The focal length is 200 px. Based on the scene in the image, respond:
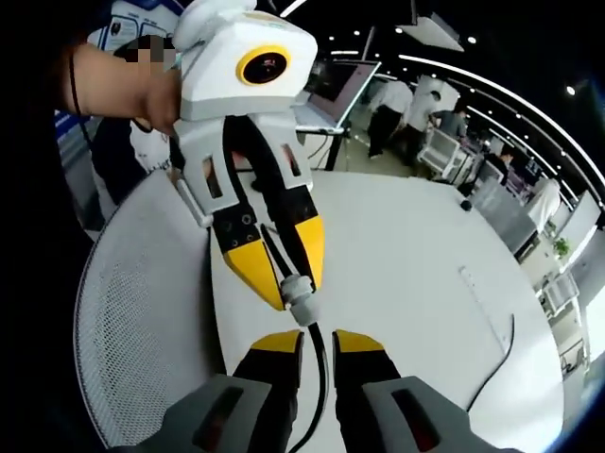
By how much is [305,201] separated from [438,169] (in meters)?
2.70

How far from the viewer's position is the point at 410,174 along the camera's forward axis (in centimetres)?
282.7

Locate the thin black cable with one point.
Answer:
(321, 373)

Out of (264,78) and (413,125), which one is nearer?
(264,78)

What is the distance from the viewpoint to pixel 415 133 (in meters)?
2.81

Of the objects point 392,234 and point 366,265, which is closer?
point 366,265

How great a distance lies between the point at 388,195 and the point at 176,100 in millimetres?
628

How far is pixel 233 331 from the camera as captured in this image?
24.5cm

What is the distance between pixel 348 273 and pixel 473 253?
1.655ft

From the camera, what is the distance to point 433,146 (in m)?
2.13

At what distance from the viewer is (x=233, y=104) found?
85 millimetres

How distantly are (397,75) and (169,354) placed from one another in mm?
5677

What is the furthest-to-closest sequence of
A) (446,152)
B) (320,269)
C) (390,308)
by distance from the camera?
1. (446,152)
2. (390,308)
3. (320,269)

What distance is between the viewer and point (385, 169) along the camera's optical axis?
105.58 inches

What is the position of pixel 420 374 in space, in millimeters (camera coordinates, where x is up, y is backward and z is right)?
(-234, -237, 183)

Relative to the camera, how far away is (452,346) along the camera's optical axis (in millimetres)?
278

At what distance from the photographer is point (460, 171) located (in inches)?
105.50

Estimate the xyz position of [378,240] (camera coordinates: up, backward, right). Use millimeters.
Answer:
(-12, -445, 157)
